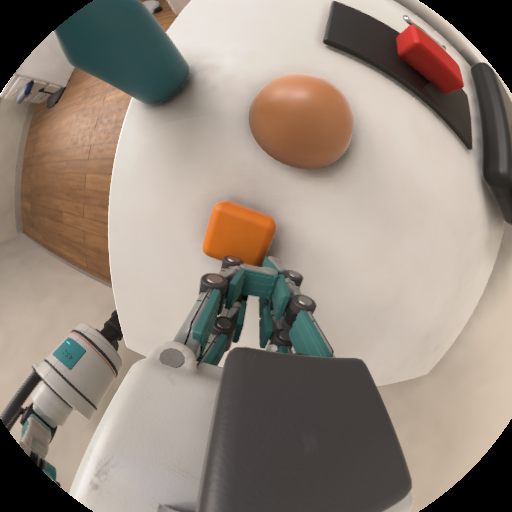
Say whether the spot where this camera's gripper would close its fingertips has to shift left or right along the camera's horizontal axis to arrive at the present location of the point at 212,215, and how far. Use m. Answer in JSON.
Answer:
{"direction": "left", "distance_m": 0.038}

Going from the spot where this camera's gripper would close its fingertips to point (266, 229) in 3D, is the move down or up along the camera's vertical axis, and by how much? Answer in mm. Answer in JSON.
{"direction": "up", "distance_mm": 48}

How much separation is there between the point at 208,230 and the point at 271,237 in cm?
5.4

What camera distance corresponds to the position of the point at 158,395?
0.031 meters

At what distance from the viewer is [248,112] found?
144 millimetres

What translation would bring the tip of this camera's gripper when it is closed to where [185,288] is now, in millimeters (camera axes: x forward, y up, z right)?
(66, -14, -89)

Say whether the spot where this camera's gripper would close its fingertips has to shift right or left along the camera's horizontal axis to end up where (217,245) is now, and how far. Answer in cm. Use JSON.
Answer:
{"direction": "left", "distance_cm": 3.5}

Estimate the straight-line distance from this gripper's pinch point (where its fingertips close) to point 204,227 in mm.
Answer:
89

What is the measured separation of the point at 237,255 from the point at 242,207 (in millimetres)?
41

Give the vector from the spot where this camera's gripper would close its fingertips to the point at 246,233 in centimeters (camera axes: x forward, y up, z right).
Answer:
(0.1, 4.5, -1.0)

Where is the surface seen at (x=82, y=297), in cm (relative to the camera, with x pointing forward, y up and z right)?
(105.7, -36.4, -152.0)

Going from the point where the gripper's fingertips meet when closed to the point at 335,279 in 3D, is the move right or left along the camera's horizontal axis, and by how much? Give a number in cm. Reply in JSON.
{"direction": "right", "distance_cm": 9.3}

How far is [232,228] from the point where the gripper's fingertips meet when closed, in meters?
0.053

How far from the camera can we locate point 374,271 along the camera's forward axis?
0.198 meters

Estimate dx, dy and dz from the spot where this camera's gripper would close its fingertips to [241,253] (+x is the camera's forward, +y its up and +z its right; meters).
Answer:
(0.008, 0.029, -0.014)

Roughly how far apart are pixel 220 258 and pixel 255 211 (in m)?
0.051

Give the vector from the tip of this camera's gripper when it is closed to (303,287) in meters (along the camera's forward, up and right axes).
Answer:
(0.060, -0.011, 0.054)

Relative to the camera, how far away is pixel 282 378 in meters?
0.025

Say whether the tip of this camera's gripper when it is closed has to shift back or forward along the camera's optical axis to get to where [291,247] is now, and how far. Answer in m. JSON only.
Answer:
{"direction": "forward", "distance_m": 0.044}

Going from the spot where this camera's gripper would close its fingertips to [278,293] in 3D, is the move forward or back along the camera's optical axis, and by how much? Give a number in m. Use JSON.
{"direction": "back", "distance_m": 0.033}
